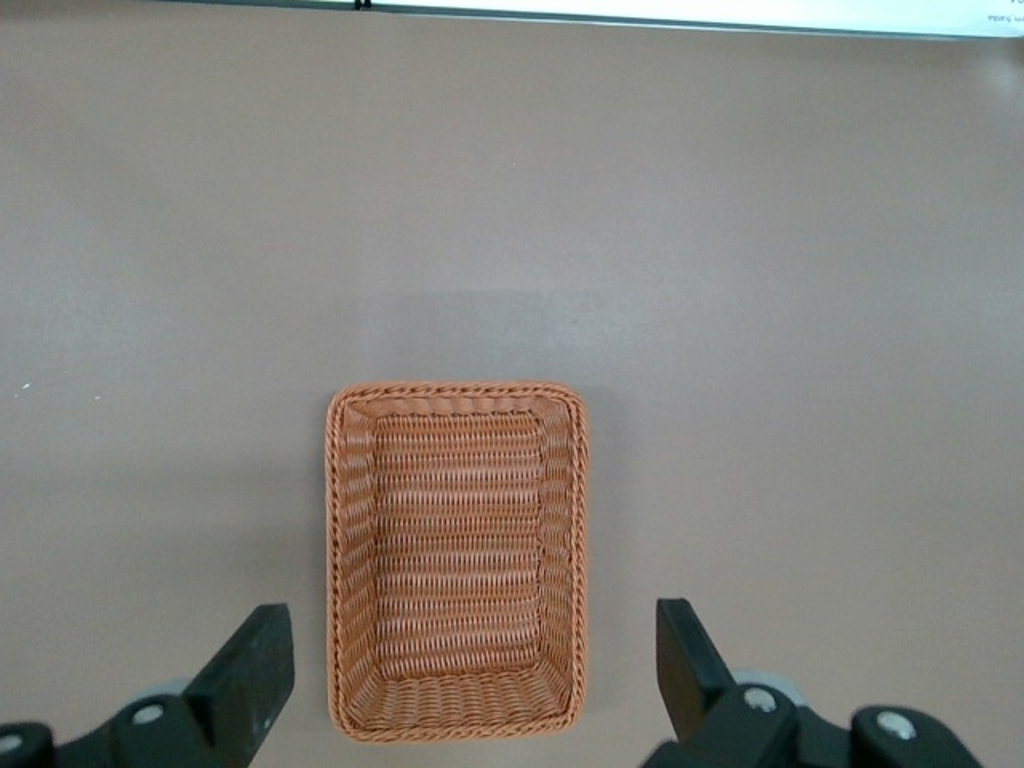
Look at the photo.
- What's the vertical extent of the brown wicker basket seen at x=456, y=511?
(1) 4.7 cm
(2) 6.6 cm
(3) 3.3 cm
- 2
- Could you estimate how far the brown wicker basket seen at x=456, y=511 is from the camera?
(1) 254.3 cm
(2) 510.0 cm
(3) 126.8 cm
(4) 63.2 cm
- 4
